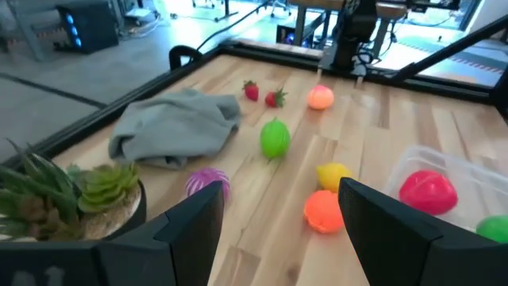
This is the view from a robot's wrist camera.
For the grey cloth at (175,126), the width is 18 centimeters.
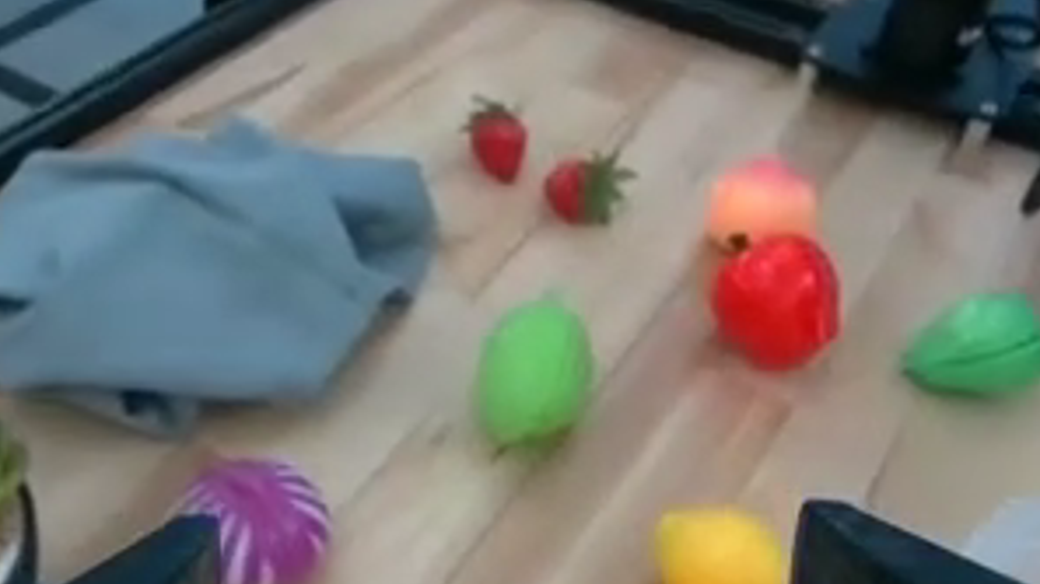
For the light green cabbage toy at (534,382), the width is 5 centimeters.
